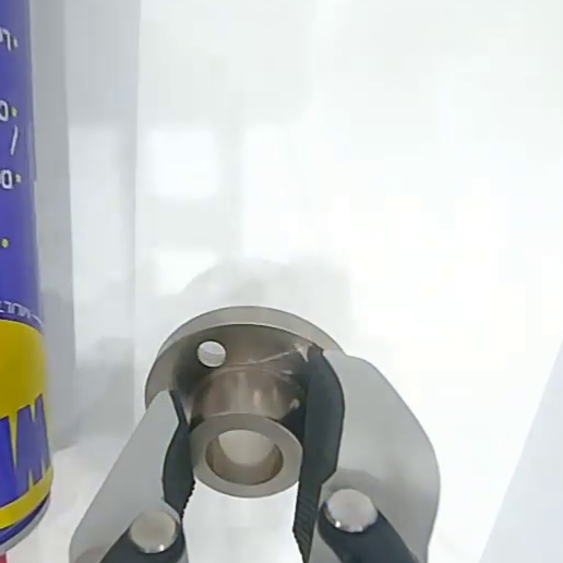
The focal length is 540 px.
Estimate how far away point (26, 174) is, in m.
0.12
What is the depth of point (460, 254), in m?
0.17
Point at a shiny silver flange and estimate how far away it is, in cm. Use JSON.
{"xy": [234, 363], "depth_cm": 12.4}
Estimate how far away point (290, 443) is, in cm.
12.4
